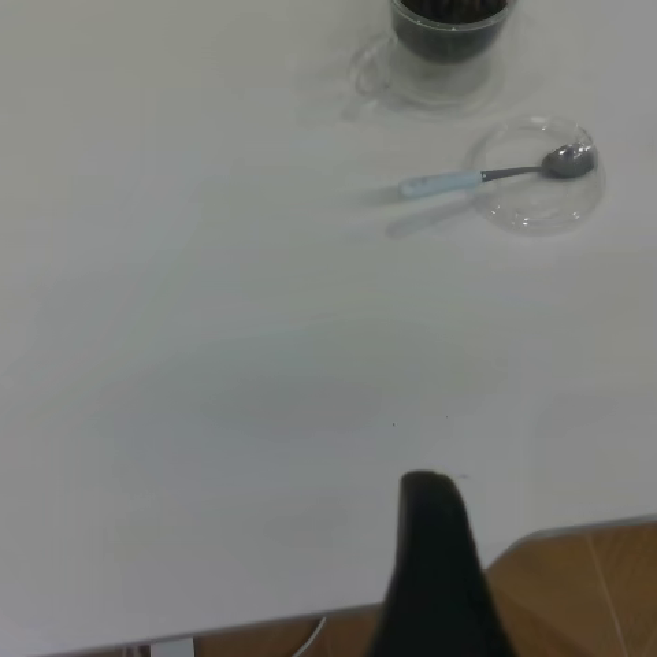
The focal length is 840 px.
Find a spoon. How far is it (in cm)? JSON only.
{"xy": [572, 160], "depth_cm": 55.7}
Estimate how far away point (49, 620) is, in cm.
45.0
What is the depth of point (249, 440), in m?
0.489
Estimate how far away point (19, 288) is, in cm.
53.7
